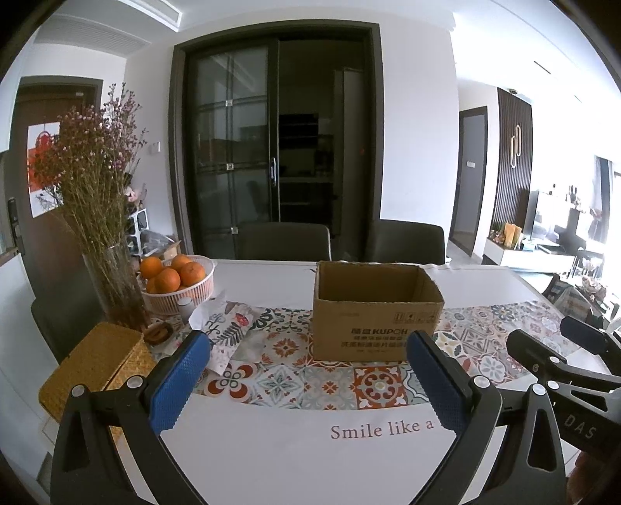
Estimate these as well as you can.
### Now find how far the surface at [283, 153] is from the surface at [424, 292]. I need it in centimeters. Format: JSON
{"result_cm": 160.5}

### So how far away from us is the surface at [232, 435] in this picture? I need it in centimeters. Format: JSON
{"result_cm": 29.0}

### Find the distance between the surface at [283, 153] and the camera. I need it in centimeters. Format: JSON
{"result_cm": 170.2}

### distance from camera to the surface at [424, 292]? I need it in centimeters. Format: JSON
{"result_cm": 45.9}

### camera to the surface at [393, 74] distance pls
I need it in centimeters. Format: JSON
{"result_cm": 116.1}

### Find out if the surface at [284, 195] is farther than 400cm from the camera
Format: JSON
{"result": false}

